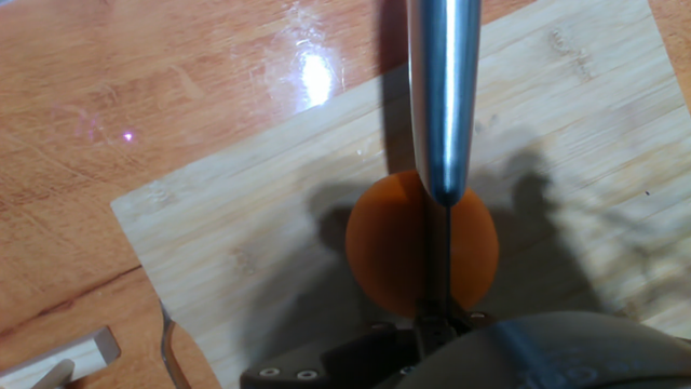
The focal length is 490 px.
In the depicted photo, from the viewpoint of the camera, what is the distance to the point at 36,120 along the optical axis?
0.290 meters

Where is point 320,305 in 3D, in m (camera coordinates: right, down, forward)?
(-0.019, 0.065, 0.294)

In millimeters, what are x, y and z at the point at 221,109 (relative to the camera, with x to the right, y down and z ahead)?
(-79, -52, 296)

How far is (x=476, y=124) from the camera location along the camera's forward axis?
287mm

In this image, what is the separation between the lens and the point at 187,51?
0.955 feet

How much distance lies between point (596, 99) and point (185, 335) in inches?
11.32

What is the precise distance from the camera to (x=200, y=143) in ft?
0.974

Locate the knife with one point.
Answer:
(443,97)

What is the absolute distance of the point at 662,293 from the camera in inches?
12.01

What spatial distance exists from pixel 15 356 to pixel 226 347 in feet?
0.443

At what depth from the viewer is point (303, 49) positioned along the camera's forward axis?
0.295m

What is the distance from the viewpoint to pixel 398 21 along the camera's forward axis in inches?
11.66

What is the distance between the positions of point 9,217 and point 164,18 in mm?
152

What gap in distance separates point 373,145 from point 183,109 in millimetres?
116

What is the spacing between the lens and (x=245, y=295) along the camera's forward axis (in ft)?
0.953
